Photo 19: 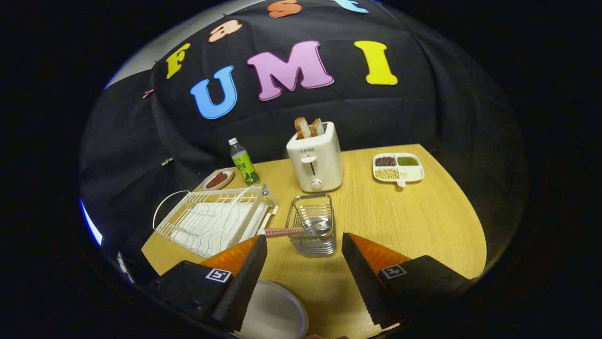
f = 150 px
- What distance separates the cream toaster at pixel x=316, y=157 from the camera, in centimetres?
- I'd estimate 35.0 cm.
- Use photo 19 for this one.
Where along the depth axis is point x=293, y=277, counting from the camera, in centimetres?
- 21.6 cm from the camera.
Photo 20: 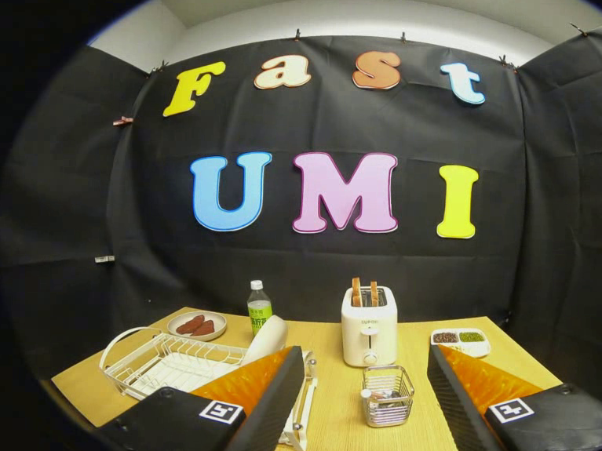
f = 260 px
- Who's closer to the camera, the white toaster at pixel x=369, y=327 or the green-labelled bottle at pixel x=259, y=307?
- The white toaster, it seems.
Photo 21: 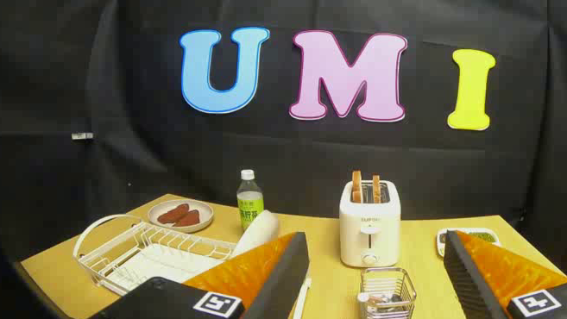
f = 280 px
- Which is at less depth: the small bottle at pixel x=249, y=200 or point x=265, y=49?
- The small bottle at pixel x=249, y=200, it seems.
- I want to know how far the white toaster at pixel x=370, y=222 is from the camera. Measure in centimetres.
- Around 48.7 cm.
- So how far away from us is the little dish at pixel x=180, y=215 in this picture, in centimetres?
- Maybe 74.9 cm.
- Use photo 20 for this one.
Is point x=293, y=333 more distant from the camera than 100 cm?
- no
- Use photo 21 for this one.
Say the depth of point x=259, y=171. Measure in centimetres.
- Estimated at 89.1 cm.
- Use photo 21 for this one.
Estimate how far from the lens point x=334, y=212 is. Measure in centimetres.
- About 88.2 cm.
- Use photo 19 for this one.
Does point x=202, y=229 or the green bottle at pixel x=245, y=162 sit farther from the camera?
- The green bottle at pixel x=245, y=162 is the more distant one.
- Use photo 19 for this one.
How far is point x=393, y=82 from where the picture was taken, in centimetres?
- Maybe 47.7 cm.
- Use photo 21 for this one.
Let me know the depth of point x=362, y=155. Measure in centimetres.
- Estimated at 81.9 cm.
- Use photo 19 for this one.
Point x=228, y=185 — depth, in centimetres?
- It's about 61.1 cm away.
